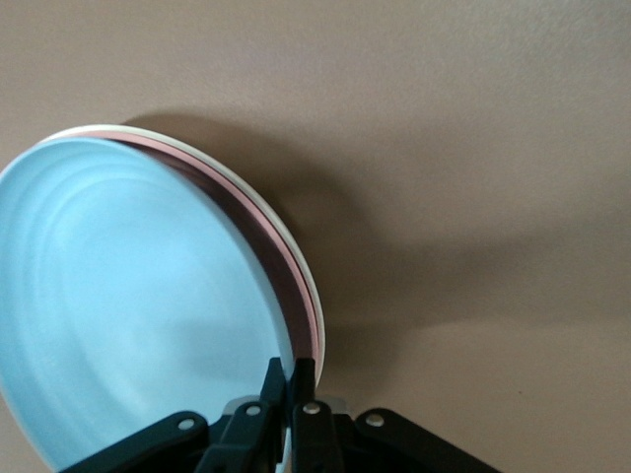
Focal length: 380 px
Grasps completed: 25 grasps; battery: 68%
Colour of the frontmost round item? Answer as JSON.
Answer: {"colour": "light blue"}
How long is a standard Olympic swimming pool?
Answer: 50 metres
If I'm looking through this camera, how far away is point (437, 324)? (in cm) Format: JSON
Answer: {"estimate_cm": 18.7}
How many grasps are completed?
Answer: 25 grasps have been completed.
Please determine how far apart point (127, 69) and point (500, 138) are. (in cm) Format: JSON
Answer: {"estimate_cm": 17.4}
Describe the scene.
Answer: A few round plates in light blue, pink and off-white overlap at the left, with black gripper fingers at their edge. Behind them is a plain tan surface with a soft shadow falling across it.
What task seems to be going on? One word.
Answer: Grasping
